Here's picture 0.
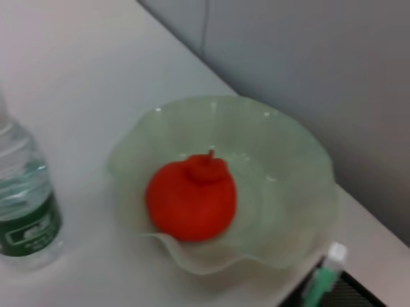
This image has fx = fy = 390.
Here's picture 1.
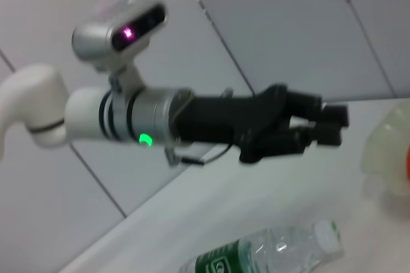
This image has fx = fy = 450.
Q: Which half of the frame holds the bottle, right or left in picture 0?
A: left
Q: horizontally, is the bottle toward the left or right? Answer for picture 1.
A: right
